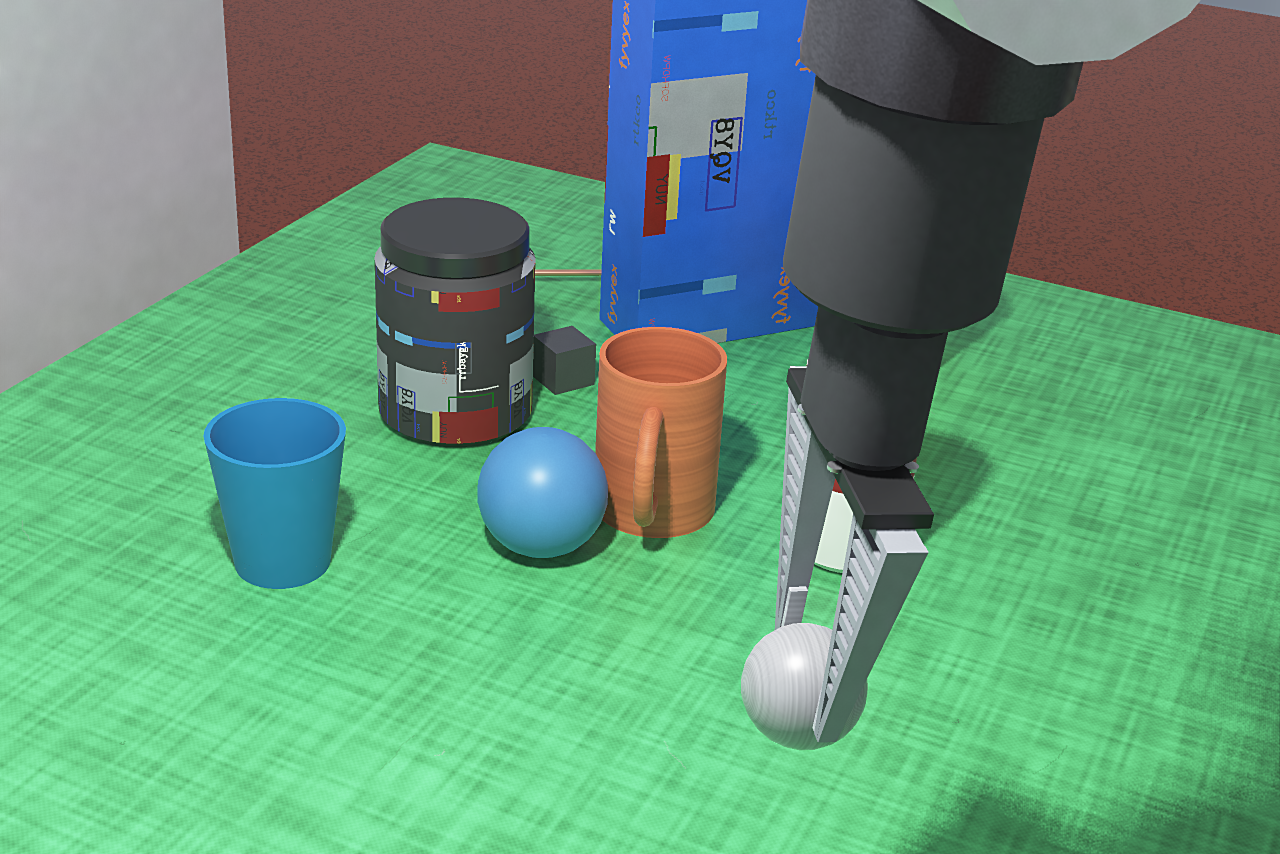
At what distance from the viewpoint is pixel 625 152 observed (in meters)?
1.087

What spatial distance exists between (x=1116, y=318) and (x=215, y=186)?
29.96 inches

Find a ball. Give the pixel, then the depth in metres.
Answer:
[791, 685], 0.592 metres

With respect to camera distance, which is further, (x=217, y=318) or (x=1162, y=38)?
(x=1162, y=38)

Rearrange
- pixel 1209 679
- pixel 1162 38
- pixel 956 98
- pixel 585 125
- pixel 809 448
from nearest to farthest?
pixel 956 98
pixel 809 448
pixel 1209 679
pixel 585 125
pixel 1162 38

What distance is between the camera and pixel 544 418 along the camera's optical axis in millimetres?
1055

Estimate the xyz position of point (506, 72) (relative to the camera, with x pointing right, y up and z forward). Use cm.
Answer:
(-32.3, 85.9, 437.4)

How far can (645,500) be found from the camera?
89.6 centimetres

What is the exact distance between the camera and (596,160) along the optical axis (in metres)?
3.899

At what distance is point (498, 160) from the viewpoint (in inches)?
55.30

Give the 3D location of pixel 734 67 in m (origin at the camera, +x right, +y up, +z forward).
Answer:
(0.055, 0.211, 1.058)

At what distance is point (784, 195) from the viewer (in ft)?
3.664

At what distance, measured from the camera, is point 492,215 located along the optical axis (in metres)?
1.009

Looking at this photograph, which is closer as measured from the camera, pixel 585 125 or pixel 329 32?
pixel 585 125

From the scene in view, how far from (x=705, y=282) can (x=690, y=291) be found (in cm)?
1.1

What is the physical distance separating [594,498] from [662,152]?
25.8 cm

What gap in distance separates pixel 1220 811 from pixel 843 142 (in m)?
0.429

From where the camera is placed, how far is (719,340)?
1148mm
